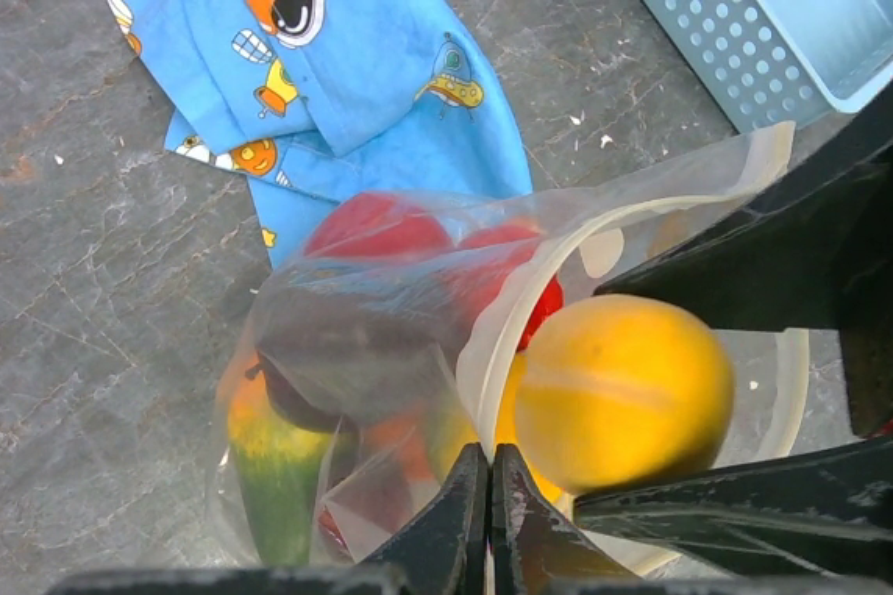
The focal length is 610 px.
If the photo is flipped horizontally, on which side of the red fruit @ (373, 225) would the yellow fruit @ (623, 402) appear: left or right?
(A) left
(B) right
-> (A) left
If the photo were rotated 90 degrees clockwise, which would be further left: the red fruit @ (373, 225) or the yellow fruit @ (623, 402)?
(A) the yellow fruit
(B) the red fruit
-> (A) the yellow fruit
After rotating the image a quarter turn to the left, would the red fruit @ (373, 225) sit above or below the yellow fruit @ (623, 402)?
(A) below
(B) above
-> (A) below
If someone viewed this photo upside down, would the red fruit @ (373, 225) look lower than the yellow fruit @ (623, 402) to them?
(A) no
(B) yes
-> (B) yes
